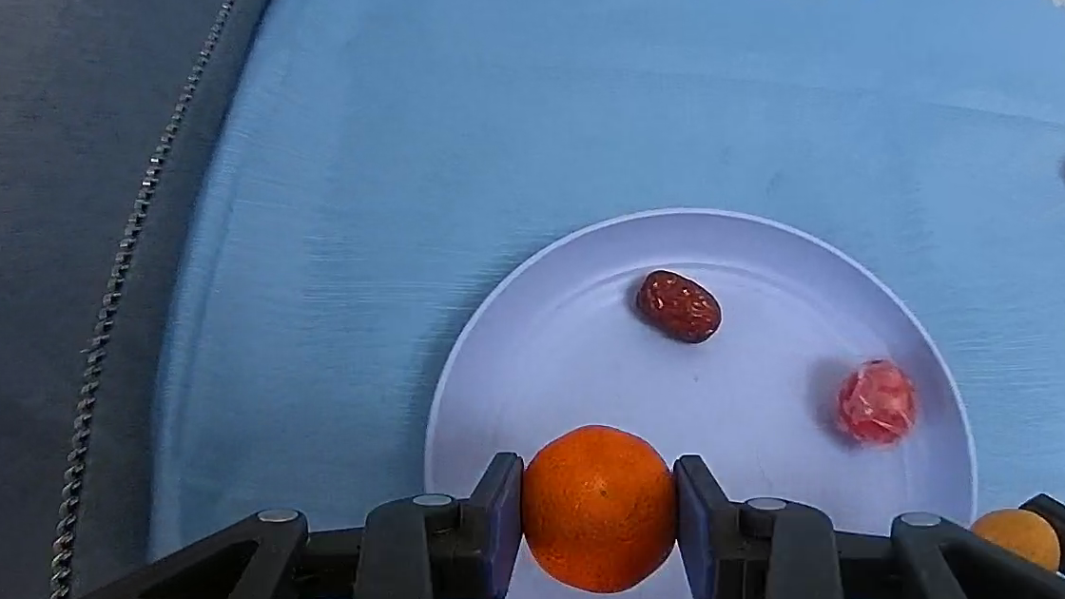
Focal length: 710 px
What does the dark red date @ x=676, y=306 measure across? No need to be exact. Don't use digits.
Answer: one inch
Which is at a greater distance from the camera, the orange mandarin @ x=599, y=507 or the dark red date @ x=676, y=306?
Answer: the dark red date
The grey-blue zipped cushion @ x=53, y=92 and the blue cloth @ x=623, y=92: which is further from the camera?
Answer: the blue cloth
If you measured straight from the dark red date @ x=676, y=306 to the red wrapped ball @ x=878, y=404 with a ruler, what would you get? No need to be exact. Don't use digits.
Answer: three inches
